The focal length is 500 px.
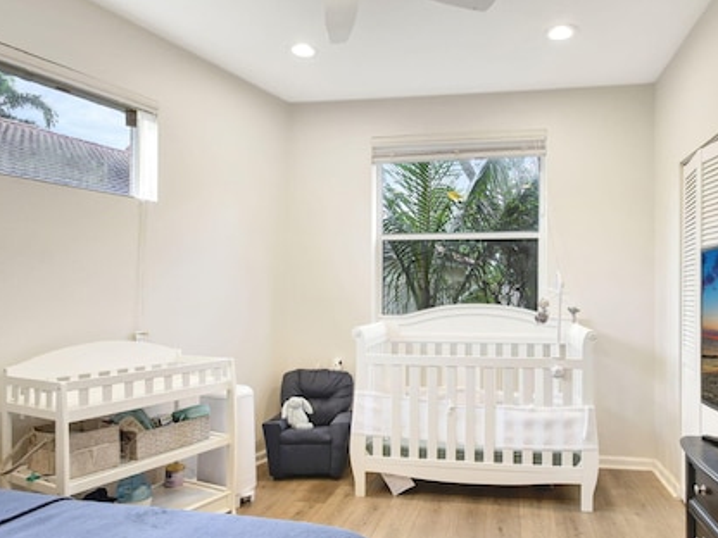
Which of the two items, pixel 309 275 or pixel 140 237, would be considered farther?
pixel 309 275

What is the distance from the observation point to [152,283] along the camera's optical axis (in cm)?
285

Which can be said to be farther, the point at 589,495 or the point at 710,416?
the point at 589,495

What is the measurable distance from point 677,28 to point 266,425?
3.26m

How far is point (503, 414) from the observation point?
2.75 metres

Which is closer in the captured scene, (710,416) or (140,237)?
(710,416)

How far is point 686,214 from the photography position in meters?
2.57

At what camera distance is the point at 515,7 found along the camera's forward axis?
7.69 feet

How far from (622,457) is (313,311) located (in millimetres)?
2417

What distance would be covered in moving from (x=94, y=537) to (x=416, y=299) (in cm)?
267

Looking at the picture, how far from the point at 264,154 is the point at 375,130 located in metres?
0.81

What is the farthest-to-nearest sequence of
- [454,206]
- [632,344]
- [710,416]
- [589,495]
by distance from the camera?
[454,206]
[632,344]
[589,495]
[710,416]

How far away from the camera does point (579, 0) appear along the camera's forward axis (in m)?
2.24

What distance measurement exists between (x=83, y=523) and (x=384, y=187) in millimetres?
2905

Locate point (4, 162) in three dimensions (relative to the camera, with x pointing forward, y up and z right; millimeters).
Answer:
(2276, 424, -1402)

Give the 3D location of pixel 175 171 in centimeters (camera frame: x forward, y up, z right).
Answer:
(302, 54, -100)

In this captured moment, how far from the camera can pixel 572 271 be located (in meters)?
3.29

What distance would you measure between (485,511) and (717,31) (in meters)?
2.65

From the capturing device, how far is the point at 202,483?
2.80 meters

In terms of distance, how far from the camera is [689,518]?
151cm

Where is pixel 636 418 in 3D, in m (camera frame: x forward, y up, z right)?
(3.11, -1.00, 1.86)

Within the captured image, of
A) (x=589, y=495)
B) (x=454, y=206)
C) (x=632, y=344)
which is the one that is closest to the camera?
(x=589, y=495)

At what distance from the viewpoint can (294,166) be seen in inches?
157
